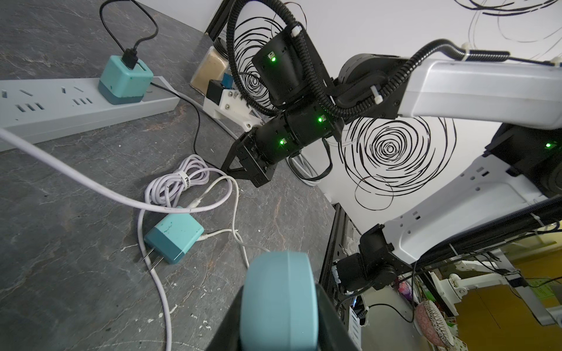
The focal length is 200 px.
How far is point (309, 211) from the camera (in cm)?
52.2
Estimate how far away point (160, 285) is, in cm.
19.8
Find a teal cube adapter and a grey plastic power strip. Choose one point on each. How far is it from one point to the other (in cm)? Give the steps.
Teal cube adapter: pixel (172, 237), depth ≈ 20.5 cm
Grey plastic power strip: pixel (47, 108), depth ≈ 18.2 cm
Gap in the image plane ≈ 15.7 cm
Depth gap = 20.5 - 18.2 = 2.3 cm
Distance = √(gap in the image plane² + depth gap²) = √(15.7² + 2.3²) = 15.9 cm
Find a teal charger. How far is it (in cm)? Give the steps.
Pixel: (123, 84)
Edges: (113, 104), (136, 57)
Size in the image = √((136 - 113)² + (104 - 57)²) = 52 px
Physical size ≈ 5.9 cm
Depth = focal length × physical size / size in the image = 200 × 5.9 / 52 = 22.7 cm
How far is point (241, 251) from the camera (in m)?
0.296
